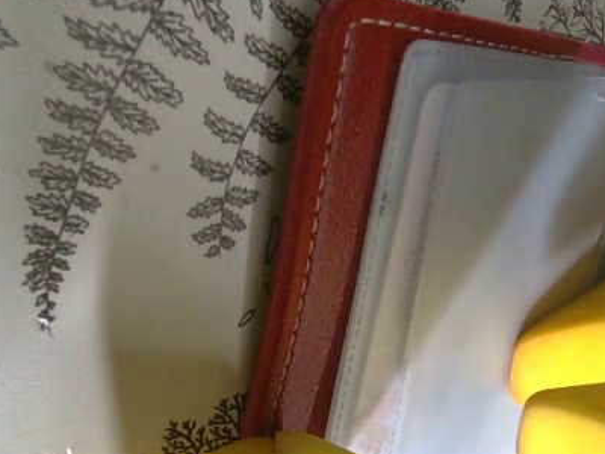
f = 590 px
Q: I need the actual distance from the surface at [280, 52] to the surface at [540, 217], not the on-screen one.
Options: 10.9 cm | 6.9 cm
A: 6.9 cm
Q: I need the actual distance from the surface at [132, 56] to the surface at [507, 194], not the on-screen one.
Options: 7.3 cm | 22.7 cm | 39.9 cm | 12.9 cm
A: 7.3 cm
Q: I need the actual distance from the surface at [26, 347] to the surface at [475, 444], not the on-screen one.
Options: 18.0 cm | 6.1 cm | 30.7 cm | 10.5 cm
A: 10.5 cm
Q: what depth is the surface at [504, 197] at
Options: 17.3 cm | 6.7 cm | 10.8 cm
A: 10.8 cm
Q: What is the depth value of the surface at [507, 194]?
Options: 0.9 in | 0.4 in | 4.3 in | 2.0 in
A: 4.3 in
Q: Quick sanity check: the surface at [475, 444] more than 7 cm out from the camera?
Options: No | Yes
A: Yes
